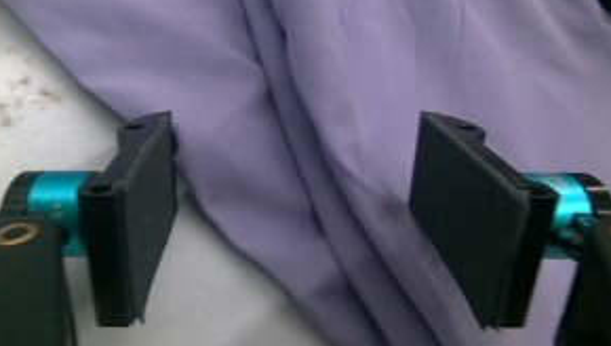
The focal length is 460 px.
| closer to camera (the point at 405,317 vs the point at 508,112) | The point at 405,317 |
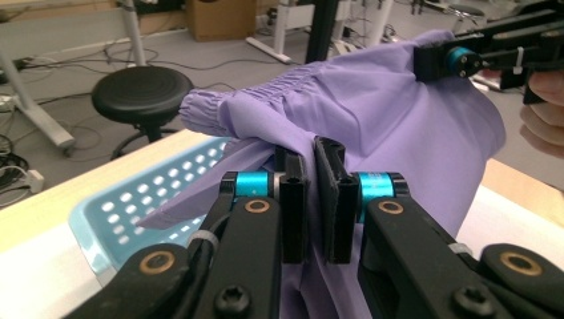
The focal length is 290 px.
| closer to camera (the point at 303,40 vs the point at 282,16) | The point at 282,16 |
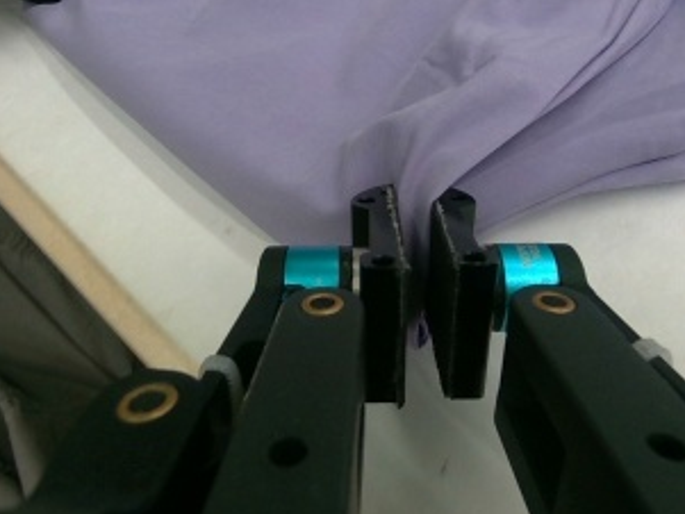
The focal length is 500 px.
| closer to camera (the point at 376,92 vs the point at 428,169) | The point at 428,169 |
